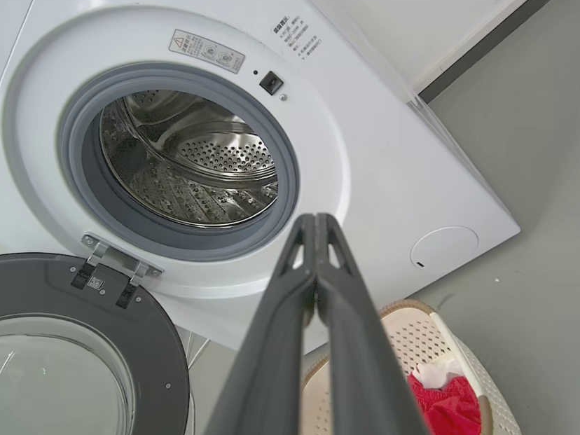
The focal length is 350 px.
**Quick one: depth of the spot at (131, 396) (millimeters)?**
Roughly 556 mm.

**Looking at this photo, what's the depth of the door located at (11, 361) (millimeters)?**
The door located at (11, 361) sits about 488 mm away.

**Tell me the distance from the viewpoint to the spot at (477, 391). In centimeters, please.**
Maybe 36.0 cm.

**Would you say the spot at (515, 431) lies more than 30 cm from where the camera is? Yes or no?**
yes

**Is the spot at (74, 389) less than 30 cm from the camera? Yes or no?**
no

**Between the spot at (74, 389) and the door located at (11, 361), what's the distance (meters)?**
I get 0.092 m.

